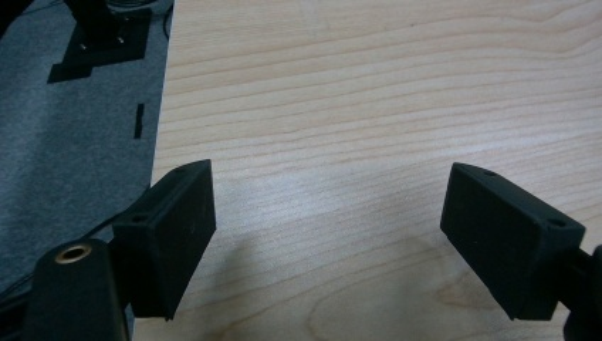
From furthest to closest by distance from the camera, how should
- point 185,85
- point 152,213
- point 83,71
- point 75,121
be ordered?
1. point 83,71
2. point 75,121
3. point 185,85
4. point 152,213

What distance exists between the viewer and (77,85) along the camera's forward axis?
1.091 m

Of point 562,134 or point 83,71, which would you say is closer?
point 562,134

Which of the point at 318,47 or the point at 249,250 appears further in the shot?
the point at 318,47

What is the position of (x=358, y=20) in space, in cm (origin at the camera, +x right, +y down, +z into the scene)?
(3.3, -8.4, 17.2)

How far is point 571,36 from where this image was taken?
154mm

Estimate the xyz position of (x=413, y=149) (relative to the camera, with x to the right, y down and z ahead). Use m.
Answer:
(0.047, -0.008, 0.127)

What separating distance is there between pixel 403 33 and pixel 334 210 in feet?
0.360

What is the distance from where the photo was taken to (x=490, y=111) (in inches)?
5.26

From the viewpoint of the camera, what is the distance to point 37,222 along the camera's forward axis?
2.737ft

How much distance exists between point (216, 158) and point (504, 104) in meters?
0.129

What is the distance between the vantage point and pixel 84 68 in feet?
3.724

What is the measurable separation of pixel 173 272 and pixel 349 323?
0.057 metres

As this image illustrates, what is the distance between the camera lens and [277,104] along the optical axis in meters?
0.145

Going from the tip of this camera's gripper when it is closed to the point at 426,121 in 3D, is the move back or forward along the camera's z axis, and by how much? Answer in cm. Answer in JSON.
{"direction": "forward", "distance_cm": 2.1}

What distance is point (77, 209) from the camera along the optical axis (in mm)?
843

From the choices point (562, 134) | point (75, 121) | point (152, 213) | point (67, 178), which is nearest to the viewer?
point (152, 213)

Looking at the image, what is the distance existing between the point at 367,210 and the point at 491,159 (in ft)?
0.182

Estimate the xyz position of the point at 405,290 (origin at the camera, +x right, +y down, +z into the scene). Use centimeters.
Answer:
(3.5, 3.9, 10.0)

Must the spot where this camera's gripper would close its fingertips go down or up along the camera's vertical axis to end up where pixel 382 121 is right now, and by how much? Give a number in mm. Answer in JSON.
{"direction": "up", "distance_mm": 28}

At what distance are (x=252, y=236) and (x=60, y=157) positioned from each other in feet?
3.598

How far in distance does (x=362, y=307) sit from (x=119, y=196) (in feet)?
3.005

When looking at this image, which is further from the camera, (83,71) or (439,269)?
(83,71)

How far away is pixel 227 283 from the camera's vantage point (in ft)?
0.346

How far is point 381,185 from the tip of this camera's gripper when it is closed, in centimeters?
2.2

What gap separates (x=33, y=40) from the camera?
1252mm

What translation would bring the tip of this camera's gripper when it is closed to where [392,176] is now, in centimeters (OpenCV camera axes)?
(2.6, -0.4, 0.9)
